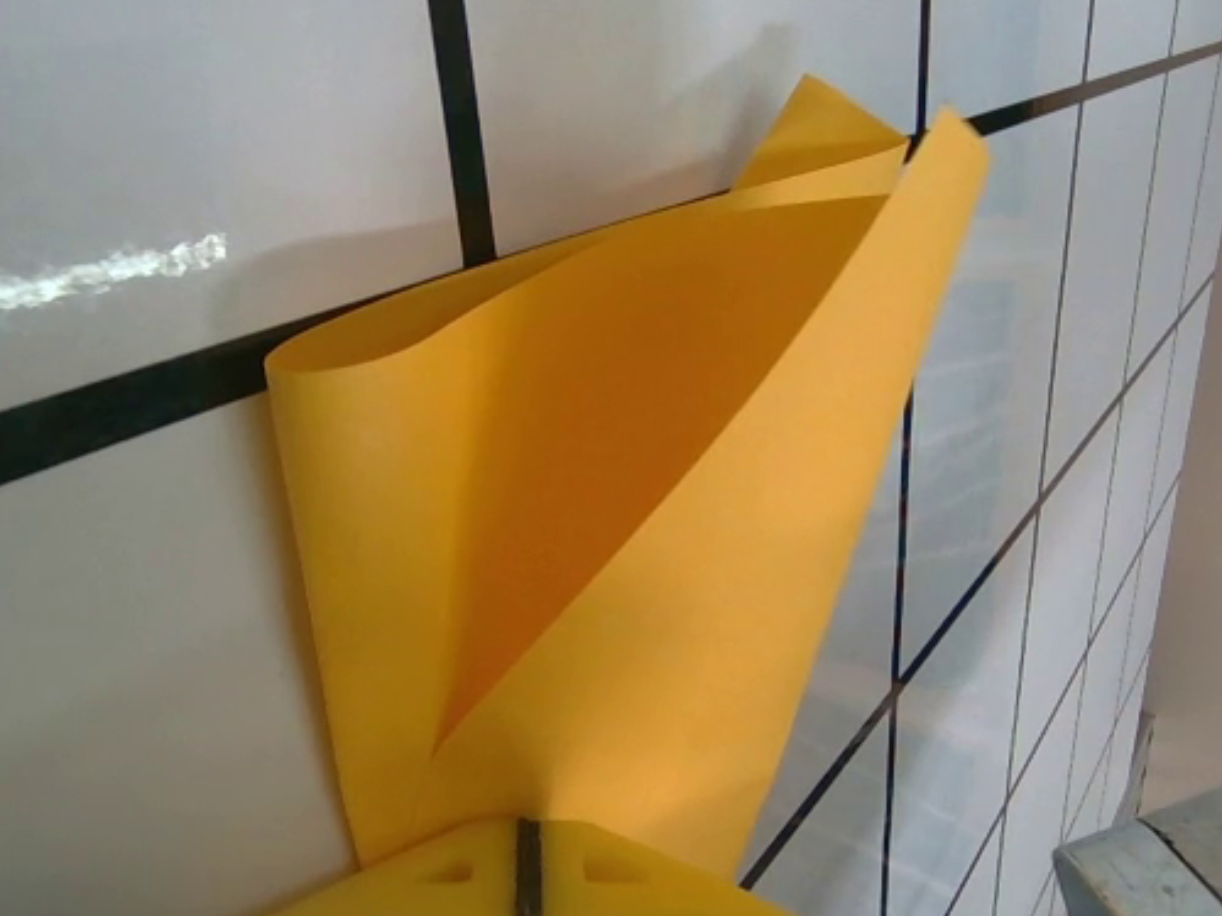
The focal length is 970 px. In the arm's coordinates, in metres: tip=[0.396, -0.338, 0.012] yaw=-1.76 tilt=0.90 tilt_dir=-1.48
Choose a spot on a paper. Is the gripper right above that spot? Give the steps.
Paper: pixel (581, 461)
Where the gripper would land: (496, 852)
Error right in the image ≈ -0.001 m
Error up in the image ≈ 0.041 m
Image right, in the arm's axes = (cos(yaw), sin(yaw)) = (cos(-1.76), sin(-1.76)) = (-0.188, -0.982)
Image up, in the arm's axes = (-sin(yaw), cos(yaw)) = (0.982, -0.188)
Move = error right × image right + error up × image up = -0.001 × (-0.188, -0.982) + 0.041 × (0.982, -0.188) = (0.040, -0.007) m
New position = tip + move = (0.396, -0.338) + (0.040, -0.007) = (0.436, -0.345) m
Length of the move = √(0.040² + (-0.007)²) = 0.041 m
Lined up (within 0.02 m)? 0.041 ≥ 0.02, so no
